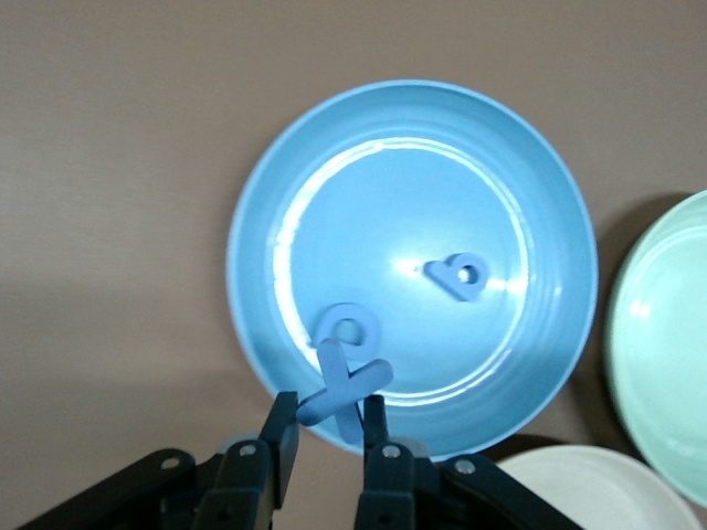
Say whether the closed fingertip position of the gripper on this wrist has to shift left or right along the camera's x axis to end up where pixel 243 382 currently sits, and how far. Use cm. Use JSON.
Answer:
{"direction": "left", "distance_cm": 5.0}

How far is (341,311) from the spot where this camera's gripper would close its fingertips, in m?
0.076

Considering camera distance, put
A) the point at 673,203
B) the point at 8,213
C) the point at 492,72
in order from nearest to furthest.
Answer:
the point at 8,213, the point at 492,72, the point at 673,203

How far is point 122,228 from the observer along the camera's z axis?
0.220m

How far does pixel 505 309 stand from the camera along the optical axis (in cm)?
25.0

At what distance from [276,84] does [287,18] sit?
0.130 feet

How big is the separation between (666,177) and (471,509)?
0.283 metres

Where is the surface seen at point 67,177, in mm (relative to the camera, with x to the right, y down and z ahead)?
(-147, -47, 216)

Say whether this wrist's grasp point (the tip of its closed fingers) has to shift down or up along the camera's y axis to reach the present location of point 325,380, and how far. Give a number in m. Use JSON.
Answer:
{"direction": "up", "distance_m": 0.025}

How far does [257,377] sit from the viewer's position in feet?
0.752

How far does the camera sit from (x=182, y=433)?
0.221 meters

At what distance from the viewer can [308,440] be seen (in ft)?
0.762

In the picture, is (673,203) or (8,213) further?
(673,203)

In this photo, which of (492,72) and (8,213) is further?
(492,72)

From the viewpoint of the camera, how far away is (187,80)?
23.0 cm

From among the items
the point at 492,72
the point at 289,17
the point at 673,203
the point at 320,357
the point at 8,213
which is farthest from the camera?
the point at 673,203

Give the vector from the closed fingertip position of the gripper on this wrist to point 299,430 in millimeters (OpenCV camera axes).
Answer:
(-21, 25, 68)

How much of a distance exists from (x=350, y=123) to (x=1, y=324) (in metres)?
0.201

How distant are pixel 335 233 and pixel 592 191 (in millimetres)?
170

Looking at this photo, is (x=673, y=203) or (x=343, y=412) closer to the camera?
(x=343, y=412)

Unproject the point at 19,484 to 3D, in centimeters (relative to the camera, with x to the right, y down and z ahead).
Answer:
(-16.3, 10.4, 20.6)

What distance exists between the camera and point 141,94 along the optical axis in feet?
0.738

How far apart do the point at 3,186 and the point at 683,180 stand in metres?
0.403

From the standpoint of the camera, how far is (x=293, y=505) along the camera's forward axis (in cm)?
22.9

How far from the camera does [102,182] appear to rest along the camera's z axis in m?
0.219

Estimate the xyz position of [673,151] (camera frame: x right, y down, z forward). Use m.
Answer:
(0.213, -0.079, 0.285)

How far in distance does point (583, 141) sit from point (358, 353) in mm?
198
